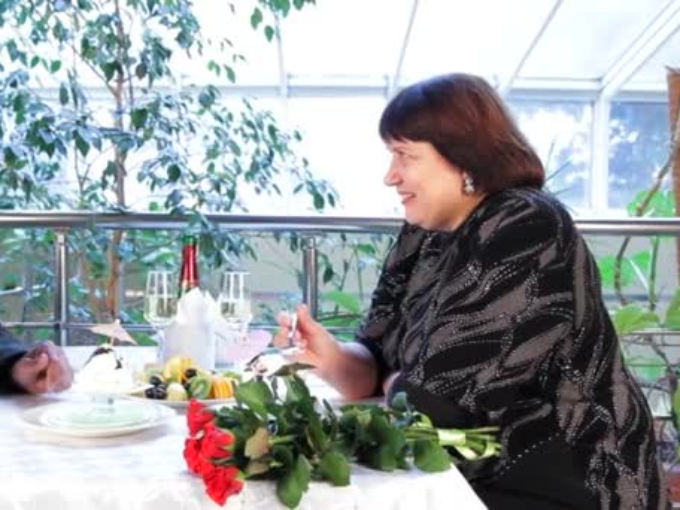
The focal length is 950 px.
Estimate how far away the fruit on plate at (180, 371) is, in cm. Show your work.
Endpoints: (163, 369), (197, 369)
Real size ≈ 5.8 cm
Apparent size = 197 − 163 = 34 px
Depth = focal length × real size / apparent size = 950 × 5.8 / 34 = 162.1 cm
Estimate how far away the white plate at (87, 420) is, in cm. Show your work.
Endpoints: (22, 422), (171, 415)
Real size ≈ 21.1 cm
Apparent size = √((171 − 22)² + (422 − 415)²) = 149 px
Depth = focal length × real size / apparent size = 950 × 21.1 / 149 = 134.5 cm
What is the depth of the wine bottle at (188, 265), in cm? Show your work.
Endpoints: (189, 237), (189, 290)
Real size ≈ 10.2 cm
Apparent size = 290 − 237 = 53 px
Depth = focal length × real size / apparent size = 950 × 10.2 / 53 = 182.8 cm
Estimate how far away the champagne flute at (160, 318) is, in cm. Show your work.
Endpoints: (169, 270), (160, 358)
Real size ≈ 15.7 cm
Apparent size = √((169 − 160)² + (358 − 270)²) = 88 px
Depth = focal length × real size / apparent size = 950 × 15.7 / 88 = 169.5 cm
